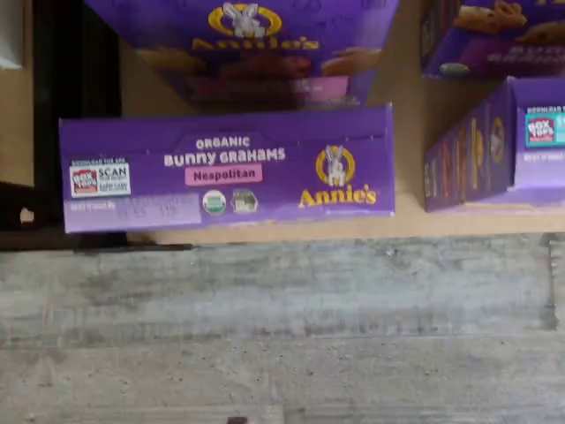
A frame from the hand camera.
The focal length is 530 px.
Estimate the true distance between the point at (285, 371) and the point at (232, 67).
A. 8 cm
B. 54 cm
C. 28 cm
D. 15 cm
C.
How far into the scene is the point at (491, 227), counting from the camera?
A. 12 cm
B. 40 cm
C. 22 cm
B.
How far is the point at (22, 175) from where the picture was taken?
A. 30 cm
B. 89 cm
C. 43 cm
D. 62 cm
C.
